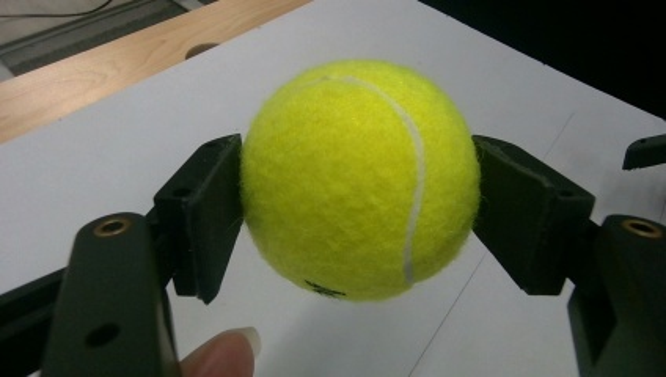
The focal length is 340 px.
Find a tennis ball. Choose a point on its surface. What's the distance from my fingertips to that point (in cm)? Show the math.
Where the fingertips would meet: at (347, 173), depth ~ 10.8 cm
Tennis ball: at (358, 165), depth ~ 8.0 cm
Forward = object depth - fingertip depth = 8.0 - 10.8 = -2.8 cm
Right of the fingertips ~ 0.1 cm
Down from the fingertips ~ -0.1 cm
Distance = sqrt(forward**2 + right**2 + down**2) = sqrt((-2.8)**2 + 0.1**2 + (-0.1)**2) = 2.8 cm
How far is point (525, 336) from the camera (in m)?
0.202
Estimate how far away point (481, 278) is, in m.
0.220
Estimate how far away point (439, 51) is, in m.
0.371
